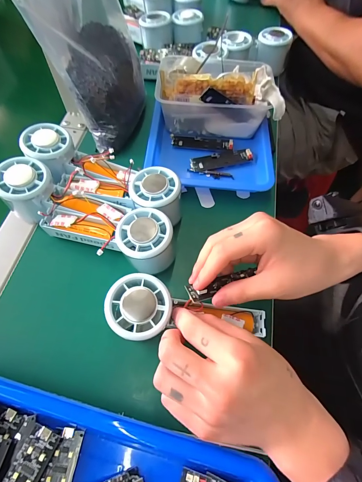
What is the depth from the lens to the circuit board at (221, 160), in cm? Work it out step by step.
Opposite edges: (190, 167), (252, 154)
Actual size parallel to the image plane ≈ 9.4 cm
Size in the image = sqrt((252 - 190)^2 + (167 - 154)^2) = 63 px
Focal length ≈ 260 px
Distance = focal length * actual size / size in the image = 260 * 9.4 / 63 = 38.8 cm
